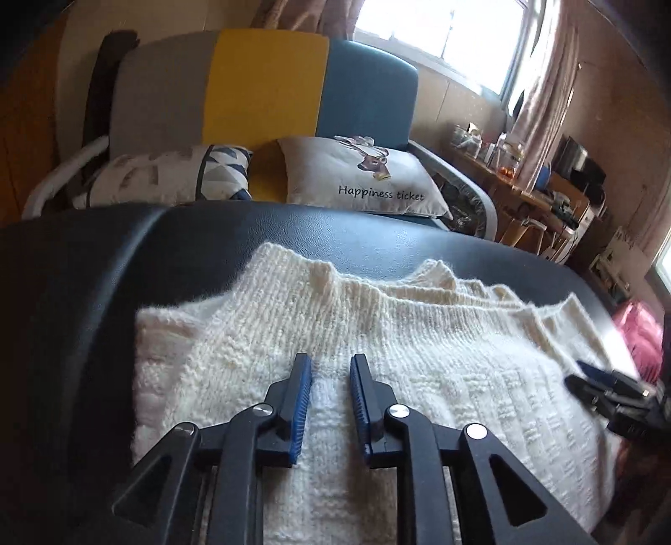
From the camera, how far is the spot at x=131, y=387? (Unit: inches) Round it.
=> 4
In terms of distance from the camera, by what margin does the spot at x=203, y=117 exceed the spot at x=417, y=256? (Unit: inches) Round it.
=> 14
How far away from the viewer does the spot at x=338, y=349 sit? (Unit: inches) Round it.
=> 5
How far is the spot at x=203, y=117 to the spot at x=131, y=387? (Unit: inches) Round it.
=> 33
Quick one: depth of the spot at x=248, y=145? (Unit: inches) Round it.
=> 28
